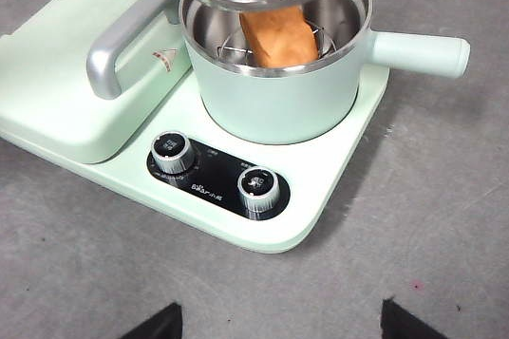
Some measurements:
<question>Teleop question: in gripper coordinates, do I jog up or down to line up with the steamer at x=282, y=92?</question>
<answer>You'd move up.</answer>
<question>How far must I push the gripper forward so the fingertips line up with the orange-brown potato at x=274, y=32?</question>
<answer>269 mm or so.</answer>
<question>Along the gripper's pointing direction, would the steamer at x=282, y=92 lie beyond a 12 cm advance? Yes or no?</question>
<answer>yes</answer>
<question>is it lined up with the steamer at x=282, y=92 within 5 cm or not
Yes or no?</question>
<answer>yes</answer>
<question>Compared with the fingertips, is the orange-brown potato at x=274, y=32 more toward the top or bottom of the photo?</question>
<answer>The orange-brown potato at x=274, y=32 is nearer the top of the photo than the fingertips.</answer>
